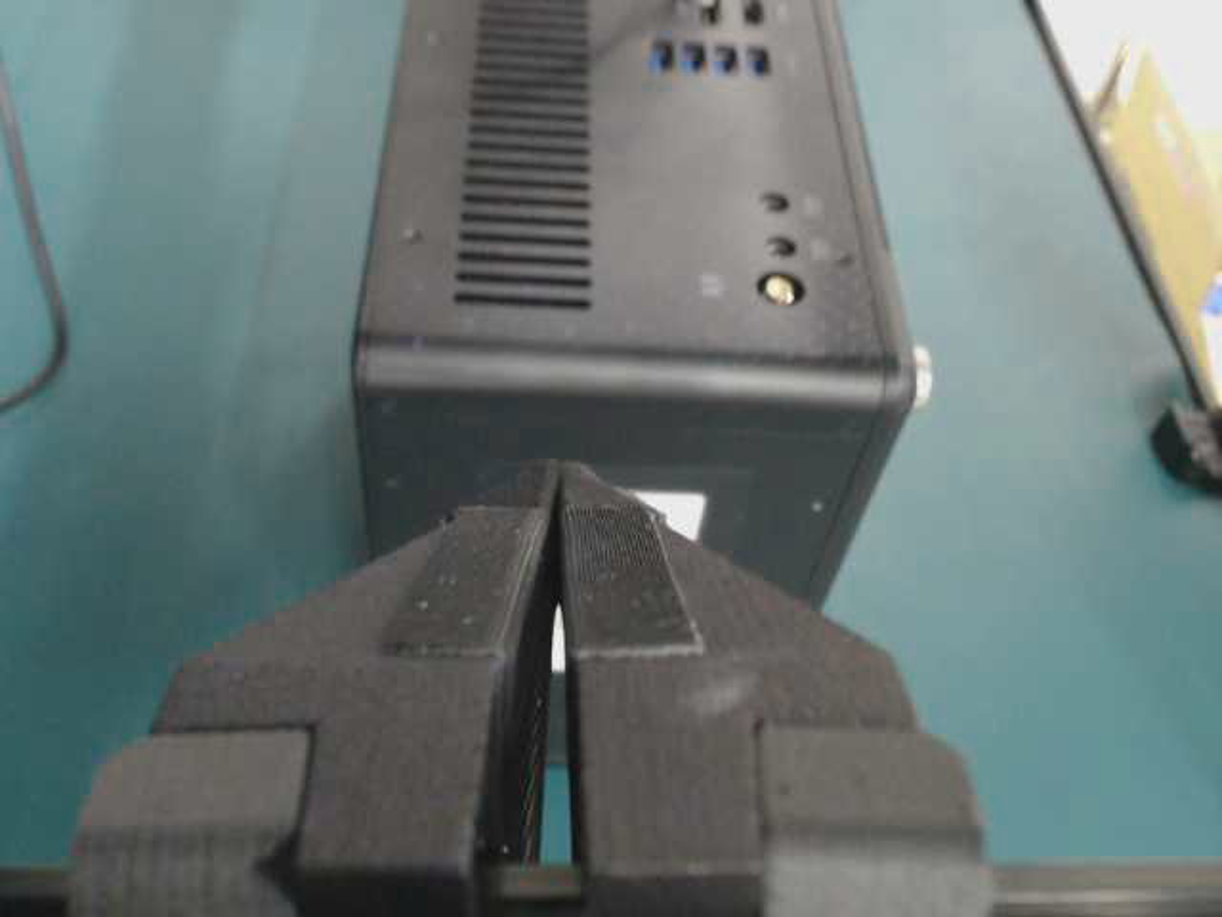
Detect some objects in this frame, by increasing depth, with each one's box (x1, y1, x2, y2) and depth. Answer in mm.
1. black metal computer case: [355, 0, 915, 604]; 266 mm
2. cardboard box: [1094, 50, 1222, 405]; 606 mm

